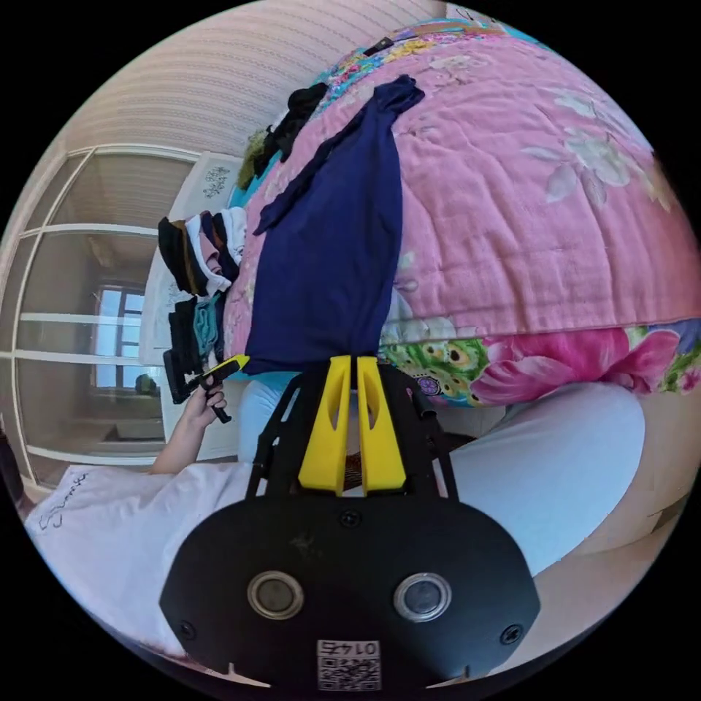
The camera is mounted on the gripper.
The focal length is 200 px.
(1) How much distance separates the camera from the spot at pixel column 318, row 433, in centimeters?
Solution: Close to 7.4 cm.
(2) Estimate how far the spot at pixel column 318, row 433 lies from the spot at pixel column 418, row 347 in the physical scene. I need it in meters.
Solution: ~0.173 m
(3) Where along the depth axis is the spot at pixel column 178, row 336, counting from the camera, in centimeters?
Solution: 75.6 cm or so.
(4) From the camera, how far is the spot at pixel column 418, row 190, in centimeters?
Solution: It's roughly 18.2 cm from the lens.
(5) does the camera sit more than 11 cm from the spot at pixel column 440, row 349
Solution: Yes.
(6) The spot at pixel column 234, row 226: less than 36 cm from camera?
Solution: No.
